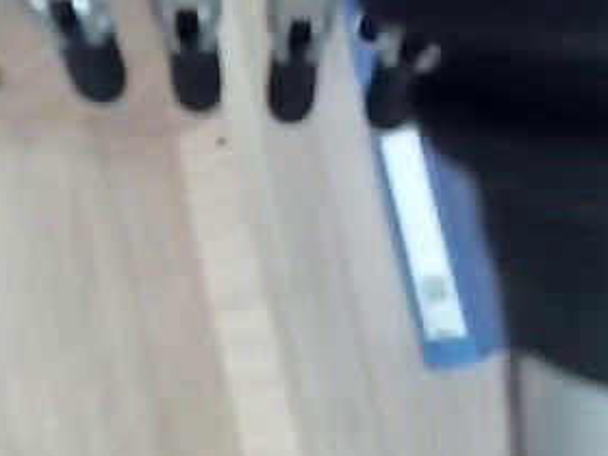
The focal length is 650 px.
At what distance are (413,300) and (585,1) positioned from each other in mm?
385

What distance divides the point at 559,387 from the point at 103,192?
2.284 ft

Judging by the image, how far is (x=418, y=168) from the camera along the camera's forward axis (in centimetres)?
41.8

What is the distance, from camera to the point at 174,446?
2.380 feet

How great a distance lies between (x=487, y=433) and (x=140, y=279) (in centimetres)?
41.9

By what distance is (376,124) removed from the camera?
0.423 ft

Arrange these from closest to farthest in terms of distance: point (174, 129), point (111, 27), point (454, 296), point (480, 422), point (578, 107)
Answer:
point (578, 107)
point (111, 27)
point (454, 296)
point (480, 422)
point (174, 129)

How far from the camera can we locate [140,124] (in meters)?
0.737

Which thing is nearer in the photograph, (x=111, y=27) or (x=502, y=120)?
(x=502, y=120)

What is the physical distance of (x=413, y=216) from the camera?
421 mm

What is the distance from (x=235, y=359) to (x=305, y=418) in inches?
18.76

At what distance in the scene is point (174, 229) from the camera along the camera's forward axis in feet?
2.606

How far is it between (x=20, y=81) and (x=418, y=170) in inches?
13.59

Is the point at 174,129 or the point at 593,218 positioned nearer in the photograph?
the point at 593,218

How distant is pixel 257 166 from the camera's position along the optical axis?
33.5 cm

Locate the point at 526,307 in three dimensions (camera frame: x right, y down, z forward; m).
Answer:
(0.023, 0.008, 0.069)

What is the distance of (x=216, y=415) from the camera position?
78.4cm

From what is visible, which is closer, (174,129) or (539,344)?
(539,344)

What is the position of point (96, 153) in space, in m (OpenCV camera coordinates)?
(-0.231, -0.084, 0.720)

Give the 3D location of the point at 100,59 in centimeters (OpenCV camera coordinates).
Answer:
(-4.4, -3.6, 14.0)

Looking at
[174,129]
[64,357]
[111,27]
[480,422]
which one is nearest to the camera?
[111,27]

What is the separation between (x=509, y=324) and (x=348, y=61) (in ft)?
1.246

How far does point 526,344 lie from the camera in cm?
7.2
